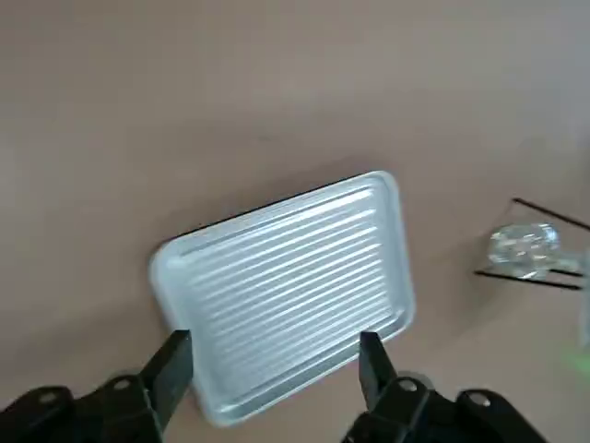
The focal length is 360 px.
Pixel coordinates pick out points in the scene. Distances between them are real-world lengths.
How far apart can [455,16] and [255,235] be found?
0.334 m

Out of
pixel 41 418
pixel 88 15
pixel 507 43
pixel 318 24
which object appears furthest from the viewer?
pixel 507 43

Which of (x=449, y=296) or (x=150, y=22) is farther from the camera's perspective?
(x=449, y=296)

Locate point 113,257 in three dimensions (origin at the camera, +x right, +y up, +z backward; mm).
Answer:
(-150, -25, -293)

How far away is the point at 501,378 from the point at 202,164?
55.6 centimetres

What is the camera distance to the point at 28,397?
0.095 m

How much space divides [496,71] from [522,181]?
157 mm

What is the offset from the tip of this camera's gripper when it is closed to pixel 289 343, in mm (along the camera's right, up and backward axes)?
(1, -73, -221)

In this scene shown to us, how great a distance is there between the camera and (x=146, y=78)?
0.281m

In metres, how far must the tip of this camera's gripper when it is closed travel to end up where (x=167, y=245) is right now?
0.176

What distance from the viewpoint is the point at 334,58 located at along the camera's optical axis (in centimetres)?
34.6

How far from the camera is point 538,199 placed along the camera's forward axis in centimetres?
52.2

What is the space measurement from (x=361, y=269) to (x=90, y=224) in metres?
0.269

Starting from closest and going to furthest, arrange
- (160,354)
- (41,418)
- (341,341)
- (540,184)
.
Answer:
(41,418), (160,354), (341,341), (540,184)

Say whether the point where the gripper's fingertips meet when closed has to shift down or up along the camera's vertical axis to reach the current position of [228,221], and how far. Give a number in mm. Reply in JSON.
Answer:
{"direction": "up", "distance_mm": 56}

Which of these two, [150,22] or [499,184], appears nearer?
[150,22]

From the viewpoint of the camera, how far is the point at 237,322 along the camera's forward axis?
34.7 centimetres

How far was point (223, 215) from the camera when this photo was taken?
32.6cm

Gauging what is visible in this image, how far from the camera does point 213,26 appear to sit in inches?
11.60

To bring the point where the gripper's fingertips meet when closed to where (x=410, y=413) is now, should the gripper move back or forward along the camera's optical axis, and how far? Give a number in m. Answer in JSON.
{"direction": "back", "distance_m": 0.067}

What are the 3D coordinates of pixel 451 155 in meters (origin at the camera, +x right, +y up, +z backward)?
(0.188, 0.086, -0.433)

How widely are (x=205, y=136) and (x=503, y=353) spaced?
54.0cm

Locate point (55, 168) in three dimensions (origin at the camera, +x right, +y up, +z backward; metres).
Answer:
(-0.180, 0.044, -0.266)

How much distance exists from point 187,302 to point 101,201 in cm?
11.0

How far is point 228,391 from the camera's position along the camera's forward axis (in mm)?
355

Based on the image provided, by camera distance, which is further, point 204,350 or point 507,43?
point 507,43

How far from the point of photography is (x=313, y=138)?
13.84 inches
